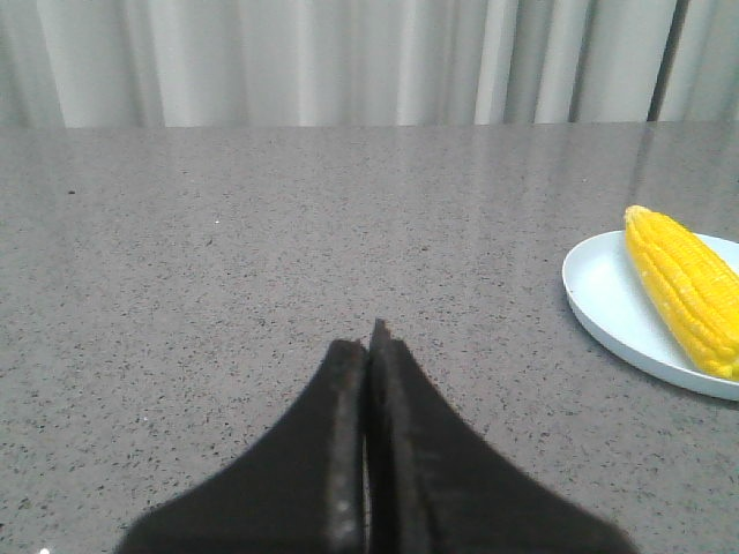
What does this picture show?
A dark gripper reaches over a speckled grey surface, with a yellow corn cob on a pale plate at the right and a light, vertically ridged backdrop behind.
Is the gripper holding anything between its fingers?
No, it's empty.
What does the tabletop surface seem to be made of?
It looks like speckled grey stone or a laminate made to look like stone.
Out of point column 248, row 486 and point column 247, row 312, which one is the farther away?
Point column 247, row 312
